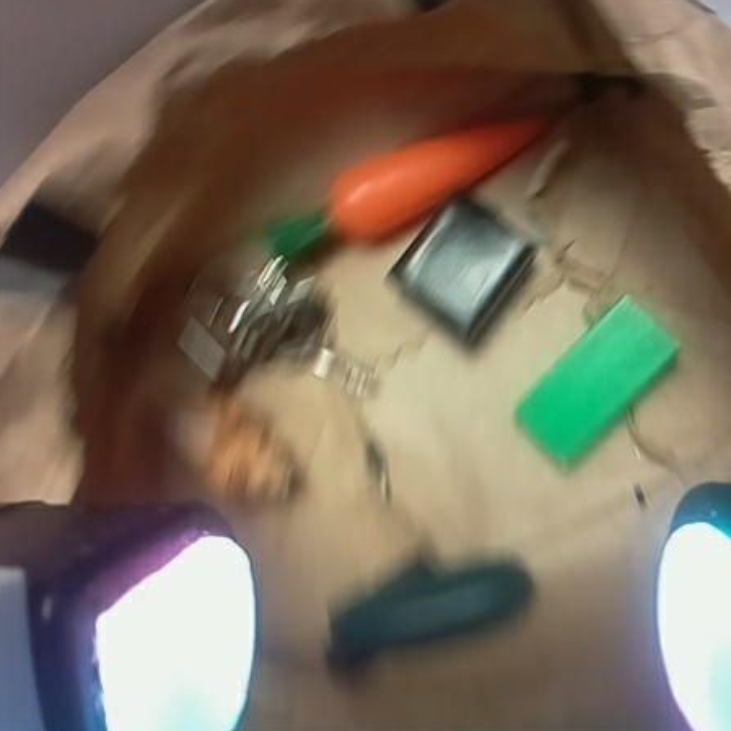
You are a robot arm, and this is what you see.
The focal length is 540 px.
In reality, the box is 4.6 centimeters wide.
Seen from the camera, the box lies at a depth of 21.6 centimeters.
